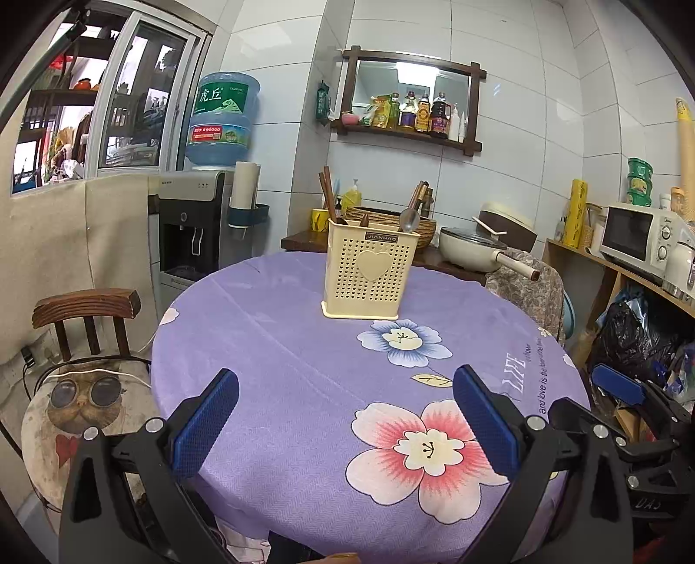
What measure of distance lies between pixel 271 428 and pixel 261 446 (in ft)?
0.07

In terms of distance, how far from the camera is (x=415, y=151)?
3.910 ft

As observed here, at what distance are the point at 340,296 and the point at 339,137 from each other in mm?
1167

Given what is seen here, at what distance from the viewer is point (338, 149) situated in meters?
1.27

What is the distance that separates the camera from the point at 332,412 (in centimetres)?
24.6

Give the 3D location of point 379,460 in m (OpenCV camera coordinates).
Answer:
(0.029, 0.146, 0.197)

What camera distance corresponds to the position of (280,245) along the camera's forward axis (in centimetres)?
108.2

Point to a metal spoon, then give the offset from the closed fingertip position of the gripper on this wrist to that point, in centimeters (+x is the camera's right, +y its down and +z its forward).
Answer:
(408, 219), offset (10.8, -16.2, 31.4)

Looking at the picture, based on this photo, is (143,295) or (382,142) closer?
(143,295)

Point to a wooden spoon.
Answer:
(364, 220)

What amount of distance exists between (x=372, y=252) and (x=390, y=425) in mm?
255

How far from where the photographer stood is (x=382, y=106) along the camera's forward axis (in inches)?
42.11

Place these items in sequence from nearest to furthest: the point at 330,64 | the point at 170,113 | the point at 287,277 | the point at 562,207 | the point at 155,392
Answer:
the point at 155,392, the point at 287,277, the point at 170,113, the point at 330,64, the point at 562,207

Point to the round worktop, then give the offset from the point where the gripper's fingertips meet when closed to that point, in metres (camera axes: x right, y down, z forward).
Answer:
(304, 347), offset (-0.056, 0.039, 0.214)

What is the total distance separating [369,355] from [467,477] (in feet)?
0.68

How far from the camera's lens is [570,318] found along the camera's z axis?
936mm

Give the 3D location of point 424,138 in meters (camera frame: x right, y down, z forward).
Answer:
(0.379, -0.749, 1.104)

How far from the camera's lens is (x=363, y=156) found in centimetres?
125.6

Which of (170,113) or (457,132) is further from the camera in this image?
(457,132)

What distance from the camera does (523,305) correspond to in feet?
2.81
